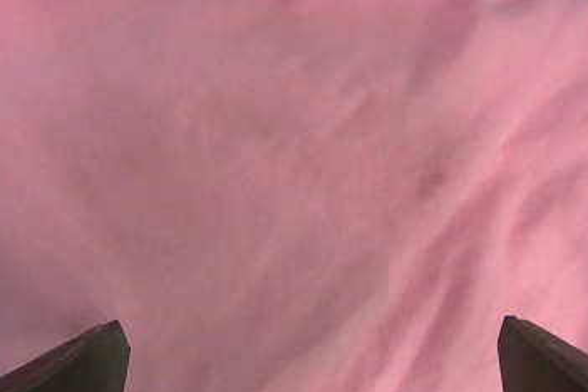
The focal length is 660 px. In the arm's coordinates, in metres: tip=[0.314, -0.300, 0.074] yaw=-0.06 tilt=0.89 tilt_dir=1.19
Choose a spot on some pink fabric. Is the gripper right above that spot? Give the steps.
Pink fabric: at (302, 114)
Where the gripper would land: (280, 323)
Error right in the image: about 0.005 m
Error up in the image: about 0.053 m
Image right, in the arm's axes = (cos(yaw), sin(yaw)) = (cos(-0.06), sin(-0.06)) = (0.998, -0.060)
Image up, in the arm's axes = (-sin(yaw), cos(yaw)) = (0.060, 0.998)
Move = error right * image right + error up * image up = 0.005 * (0.998, -0.060) + 0.053 * (0.060, 0.998) = (0.008, 0.053) m
Goal = tip + move = (0.314, -0.300) + (0.008, 0.053) = (0.322, -0.247) m
Distance to move = sqrt(0.008^2 + 0.053^2) = 0.054 m
Lined up (within 0.02 m)? 0.054 >= 0.02, so no
